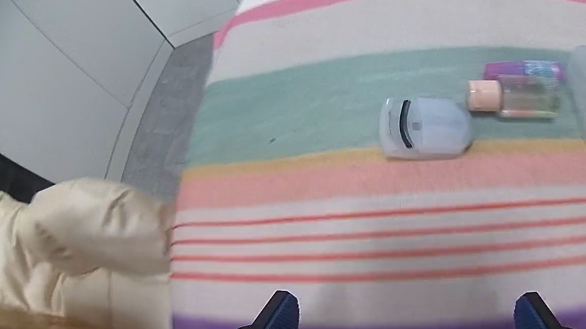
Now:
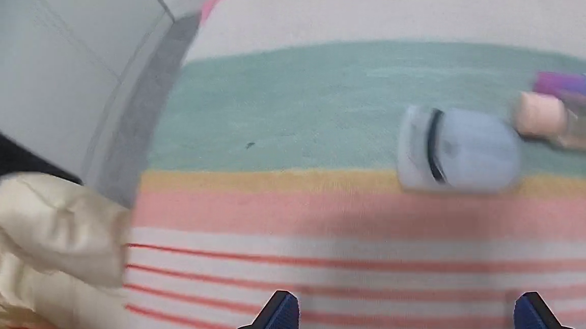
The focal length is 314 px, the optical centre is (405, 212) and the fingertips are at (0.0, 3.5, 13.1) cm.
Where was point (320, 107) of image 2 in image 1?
[321, 107]
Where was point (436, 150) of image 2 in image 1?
[406, 128]
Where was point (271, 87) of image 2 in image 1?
[281, 97]
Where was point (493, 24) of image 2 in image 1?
[451, 30]
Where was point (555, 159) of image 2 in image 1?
[502, 127]
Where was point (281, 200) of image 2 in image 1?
[296, 176]
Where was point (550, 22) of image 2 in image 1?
[499, 22]
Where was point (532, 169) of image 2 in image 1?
[482, 135]
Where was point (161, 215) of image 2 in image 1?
[202, 199]
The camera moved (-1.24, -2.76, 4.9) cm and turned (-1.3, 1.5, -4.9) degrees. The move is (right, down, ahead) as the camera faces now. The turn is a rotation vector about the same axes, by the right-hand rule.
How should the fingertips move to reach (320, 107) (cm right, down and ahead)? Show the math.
Same point in image 1: (321, 107)
Lens distortion: too large to triangulate
Estimated depth ≈ 15.2 cm
Right of the camera ≈ -4.4 cm
Down from the camera ≈ -5.5 cm
From the fingertips = (right, down, depth) - fingertips = (-4.4, -5.5, 15.2) - (0.0, 3.5, 13.1) = (-4.4, -9.0, 2.1) cm
Between the fingers? no
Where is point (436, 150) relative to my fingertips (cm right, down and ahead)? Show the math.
Same point in image 1: (406, 128)
Lens distortion: small
Corrected for the turn = (406, 128) rotated by (1.3, -1.5, 4.9) degrees = (405, 120)
Shift in x = 405 - 436 = -31 px
Pixels from centre = 405 - 405 = 0 px
Depth = (focal length × move right - pixels from centre × move ahead) / shift = (314 × (-1.24) - 0 × 4.9) / (-31) = (-389.36 - 0) / (-31) = -389.36 / (-31) = 12.6 cm
Right of the camera = (x - centre x) × depth / focal length = (436 - 405) × 12.6 / 314 = 1.2 cm
Down from the camera = (y - centre y) × depth / focal length = (150 - 212) × 12.6 / 314 = -2.5 cm
From the fingertips = (right, down, depth) - fingertips = (1.2, -2.5, 12.6) - (0.0, 3.5, 13.1) = (1.2, -6.0, -0.5) cm
Between the fingers? no
